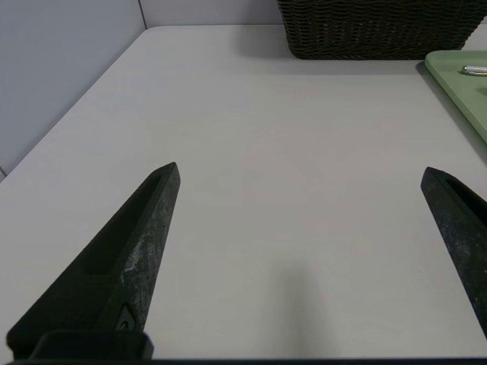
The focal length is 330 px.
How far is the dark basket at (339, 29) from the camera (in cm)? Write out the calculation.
Physical size ≈ 23.6 cm
Opposite edges: (285, 29), (474, 29)
Apparent size = 474 - 285 = 189 px
Distance from the camera = focal length × physical size / apparent size = 330 × 23.6 / 189 = 41.2 cm
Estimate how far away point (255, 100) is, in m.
0.373
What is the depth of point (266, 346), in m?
0.172
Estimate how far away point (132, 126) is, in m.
0.335
